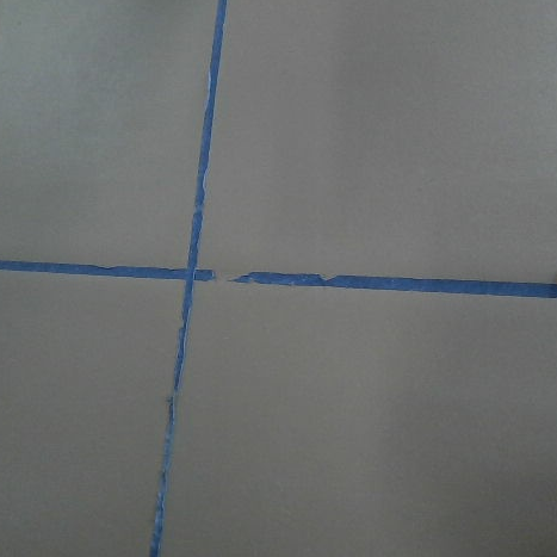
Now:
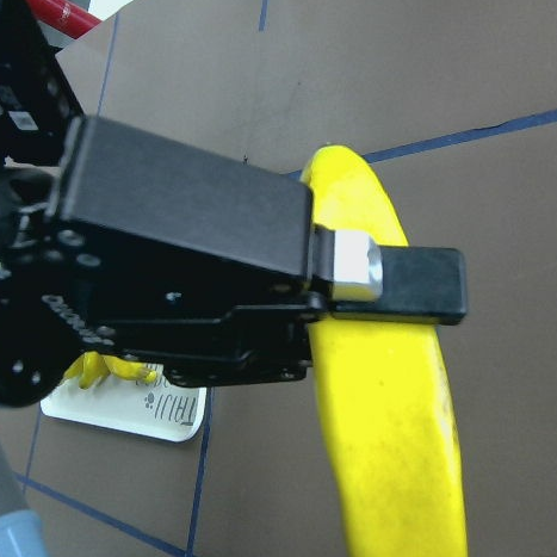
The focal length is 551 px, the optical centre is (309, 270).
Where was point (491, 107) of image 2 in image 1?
[106, 250]
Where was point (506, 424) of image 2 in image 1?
[85, 519]
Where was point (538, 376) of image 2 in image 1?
[108, 484]
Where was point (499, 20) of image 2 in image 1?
[121, 172]
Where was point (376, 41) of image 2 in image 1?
[32, 151]
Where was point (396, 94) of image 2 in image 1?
[41, 212]
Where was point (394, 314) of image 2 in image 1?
out of view
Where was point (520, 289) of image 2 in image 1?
[106, 412]
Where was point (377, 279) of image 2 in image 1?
out of view
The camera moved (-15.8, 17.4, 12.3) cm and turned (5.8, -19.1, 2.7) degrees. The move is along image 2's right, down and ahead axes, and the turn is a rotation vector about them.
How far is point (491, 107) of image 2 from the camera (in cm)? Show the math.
Same point in image 1: (106, 250)
Lens distortion: small
With the camera's turn undone = (106, 250) rotated by (-5.8, 19.1, -2.7) degrees = (299, 311)
Disparity in y = 311 - 107 = 204 px
Pixels from centre = 311 - 270 = 41 px
Depth = (focal length · move down - pixels from centre · move ahead) / disparity = (551 · 17.4 - 41 · 12.3) / 204 = (9587.4 - 504.3) / 204 = 9083.1 / 204 = 44.5 cm
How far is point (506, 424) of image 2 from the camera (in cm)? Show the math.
Same point in image 1: (85, 519)
Lens distortion: small
With the camera's turn undone = (85, 519) rotated by (-5.8, 19.1, -2.7) degrees = (287, 575)
Disparity in x = 287 - 506 = -219 px
Pixels from centre = 287 - 309 = -22 px
Depth = (focal length · move right - pixels from centre · move ahead) / disparity = (551 · (-15.8) - (-22) · 12.3) / (-219) = (-8705.8 - (-270.6)) / (-219) = -8435.2 / (-219) = 38.5 cm
